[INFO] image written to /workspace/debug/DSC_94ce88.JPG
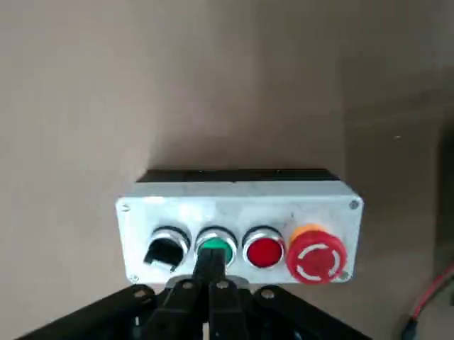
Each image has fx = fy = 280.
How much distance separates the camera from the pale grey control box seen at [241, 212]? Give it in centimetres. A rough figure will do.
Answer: 19
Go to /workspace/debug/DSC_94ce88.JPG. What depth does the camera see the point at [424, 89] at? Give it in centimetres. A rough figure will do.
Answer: 23
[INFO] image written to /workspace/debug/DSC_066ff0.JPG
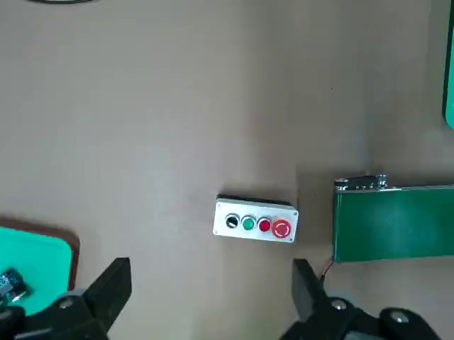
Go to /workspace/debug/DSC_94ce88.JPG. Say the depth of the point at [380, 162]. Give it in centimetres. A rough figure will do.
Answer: 25
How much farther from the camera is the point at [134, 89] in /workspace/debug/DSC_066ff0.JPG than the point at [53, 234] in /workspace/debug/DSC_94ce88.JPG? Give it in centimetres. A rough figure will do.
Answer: 31
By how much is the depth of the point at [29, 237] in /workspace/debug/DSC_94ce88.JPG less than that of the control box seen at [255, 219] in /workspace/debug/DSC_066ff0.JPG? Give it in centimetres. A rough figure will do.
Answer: 29
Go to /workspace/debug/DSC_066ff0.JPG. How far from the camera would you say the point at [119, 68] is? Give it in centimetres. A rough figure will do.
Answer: 57
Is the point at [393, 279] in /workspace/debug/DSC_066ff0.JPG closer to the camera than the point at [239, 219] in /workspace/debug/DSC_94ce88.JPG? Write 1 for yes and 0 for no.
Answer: 0
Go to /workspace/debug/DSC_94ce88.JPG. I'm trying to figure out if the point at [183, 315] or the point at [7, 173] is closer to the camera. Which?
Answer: point at [183, 315]
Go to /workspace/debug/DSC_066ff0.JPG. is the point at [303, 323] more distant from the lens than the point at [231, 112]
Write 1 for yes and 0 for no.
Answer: 0
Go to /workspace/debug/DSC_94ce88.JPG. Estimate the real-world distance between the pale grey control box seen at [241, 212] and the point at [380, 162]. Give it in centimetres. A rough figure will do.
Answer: 15
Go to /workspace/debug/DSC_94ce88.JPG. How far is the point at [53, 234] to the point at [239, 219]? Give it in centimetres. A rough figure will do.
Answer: 20
